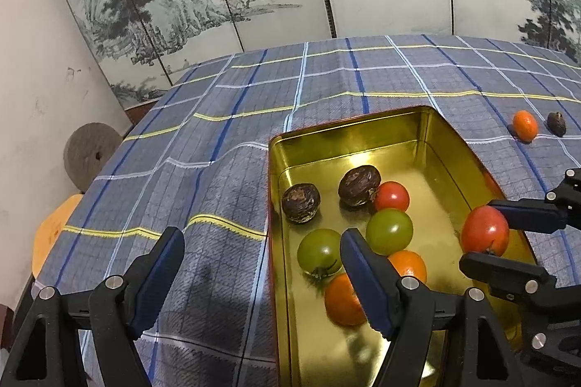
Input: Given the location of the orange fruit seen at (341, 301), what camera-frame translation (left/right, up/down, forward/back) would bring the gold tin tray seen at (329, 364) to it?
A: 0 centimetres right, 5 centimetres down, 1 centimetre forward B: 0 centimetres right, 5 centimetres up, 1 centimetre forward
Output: B: 0 centimetres right, 5 centimetres up, 1 centimetre forward
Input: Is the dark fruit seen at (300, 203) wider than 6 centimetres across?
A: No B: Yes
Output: A: No
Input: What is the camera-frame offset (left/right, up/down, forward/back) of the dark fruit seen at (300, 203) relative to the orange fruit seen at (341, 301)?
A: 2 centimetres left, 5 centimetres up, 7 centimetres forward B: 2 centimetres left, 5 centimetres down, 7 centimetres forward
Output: A: 2 centimetres left, 5 centimetres up, 7 centimetres forward
